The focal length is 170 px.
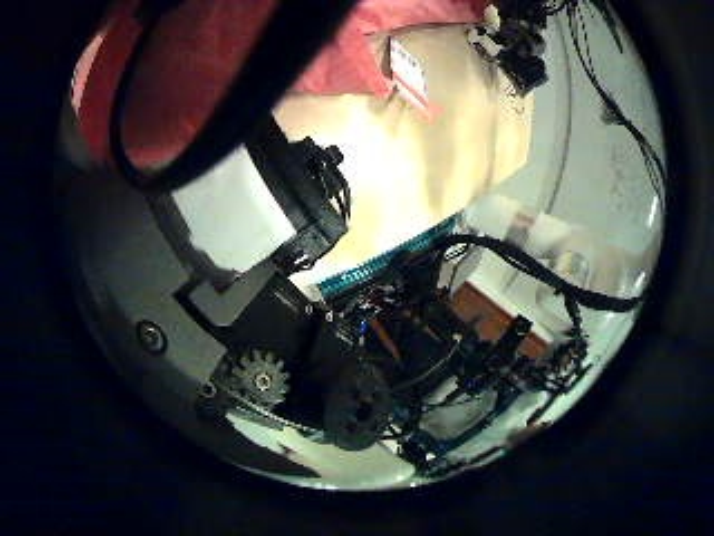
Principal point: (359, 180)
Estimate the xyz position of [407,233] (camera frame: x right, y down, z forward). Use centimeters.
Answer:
(6.4, 7.1, 21.9)

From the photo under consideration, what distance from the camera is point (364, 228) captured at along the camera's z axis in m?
0.181

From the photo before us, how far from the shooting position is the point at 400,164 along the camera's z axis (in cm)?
17.3

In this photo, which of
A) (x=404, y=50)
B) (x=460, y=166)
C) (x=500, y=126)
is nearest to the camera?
(x=404, y=50)

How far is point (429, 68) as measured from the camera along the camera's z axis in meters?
0.151

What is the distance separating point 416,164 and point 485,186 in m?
0.229

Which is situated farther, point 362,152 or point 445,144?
point 445,144

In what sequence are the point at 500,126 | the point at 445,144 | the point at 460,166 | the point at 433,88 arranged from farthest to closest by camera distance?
the point at 500,126 > the point at 460,166 > the point at 445,144 > the point at 433,88

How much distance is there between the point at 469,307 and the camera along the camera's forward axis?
3.400 feet

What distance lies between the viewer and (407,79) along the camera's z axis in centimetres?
13.6

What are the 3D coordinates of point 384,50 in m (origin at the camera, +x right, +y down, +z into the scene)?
(0.022, -0.116, 0.125)

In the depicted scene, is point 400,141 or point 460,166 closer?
point 400,141

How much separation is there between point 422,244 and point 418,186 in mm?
201

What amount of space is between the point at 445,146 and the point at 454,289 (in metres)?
1.422

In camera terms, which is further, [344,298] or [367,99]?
[344,298]

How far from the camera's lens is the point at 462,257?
2.951 ft

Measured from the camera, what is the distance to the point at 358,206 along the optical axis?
0.544ft

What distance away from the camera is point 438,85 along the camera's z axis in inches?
6.44

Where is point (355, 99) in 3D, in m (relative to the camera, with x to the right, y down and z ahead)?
(-0.003, -0.067, 0.130)

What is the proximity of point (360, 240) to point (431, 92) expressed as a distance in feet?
0.593

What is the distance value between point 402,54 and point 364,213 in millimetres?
159

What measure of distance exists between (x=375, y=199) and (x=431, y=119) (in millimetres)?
109

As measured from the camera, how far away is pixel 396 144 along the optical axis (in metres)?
0.162
